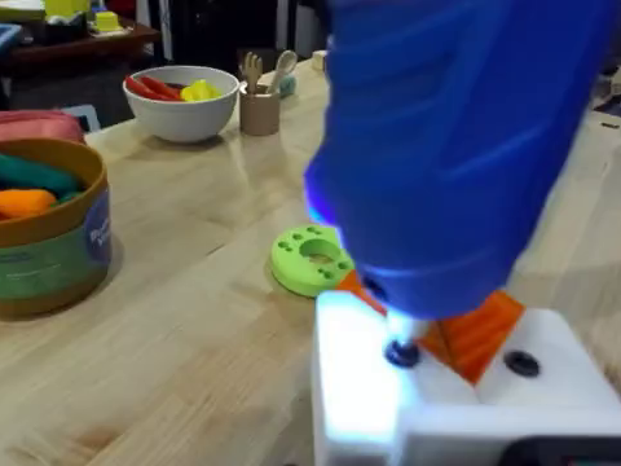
[request] What distance is the spot at pixel (x=216, y=290) from the camera at?
(1) 21.9 cm
(2) 78.0 cm
(3) 41.3 cm
[reply] 3
[request] What distance is the spot at pixel (x=582, y=326) from the camera at?
(1) 41.2 cm
(2) 62.8 cm
[reply] 1
[request] What distance is the spot at pixel (x=441, y=185) from the camera at?
(1) 7.8 cm
(2) 4.3 cm
(3) 14.0 cm
[reply] 1
[request] What distance is the spot at pixel (x=238, y=361) from the camera at?
(1) 54.9 cm
(2) 35.2 cm
[reply] 2
[request] What distance is the spot at pixel (x=140, y=158) from the camera at?
(1) 60.4 cm
(2) 94.8 cm
[reply] 1
[request] What distance is the spot at pixel (x=20, y=80) from the camera at?
(1) 334.9 cm
(2) 607.4 cm
(3) 1101.5 cm
[reply] 1
[request] How far do you reckon the spot at pixel (x=140, y=158) is from the spot at pixel (x=441, y=185)?
(1) 455.1 cm
(2) 229.8 cm
(3) 58.6 cm
(4) 116.1 cm
[reply] 3
[request] What's the camera depth reading for the spot at pixel (x=76, y=316)?
(1) 4.3 cm
(2) 37.7 cm
(3) 18.2 cm
(4) 8.8 cm
[reply] 2
